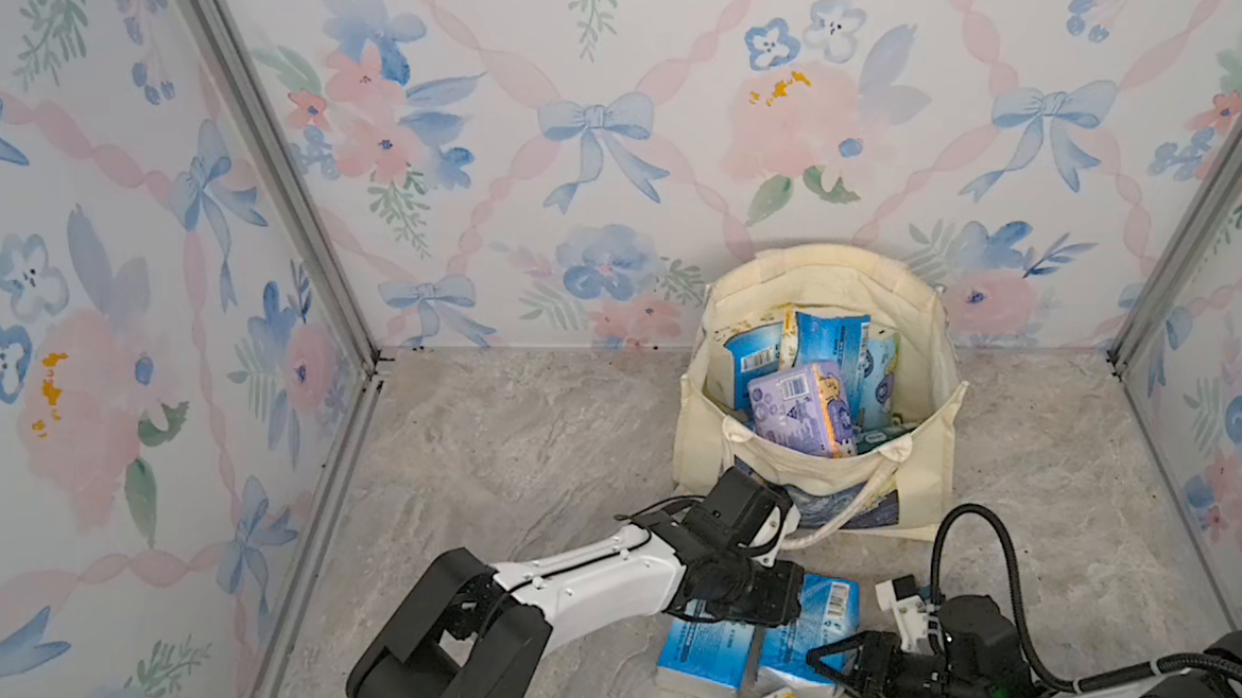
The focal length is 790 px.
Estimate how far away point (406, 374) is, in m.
1.218
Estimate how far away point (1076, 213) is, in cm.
108.3
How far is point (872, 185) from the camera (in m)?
1.056
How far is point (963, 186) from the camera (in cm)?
106.0
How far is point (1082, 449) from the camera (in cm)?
112.9
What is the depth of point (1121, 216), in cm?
108.7
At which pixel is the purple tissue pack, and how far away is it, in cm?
(813, 406), 85.2 cm
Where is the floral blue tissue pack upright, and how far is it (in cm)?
(878, 348), 96.6 cm
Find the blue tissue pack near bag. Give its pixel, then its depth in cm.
(755, 352), 95.4 cm
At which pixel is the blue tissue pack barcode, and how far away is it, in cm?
(817, 338), 90.4 cm
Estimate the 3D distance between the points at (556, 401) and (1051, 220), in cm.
74.6
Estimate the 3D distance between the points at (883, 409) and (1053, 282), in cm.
38.5
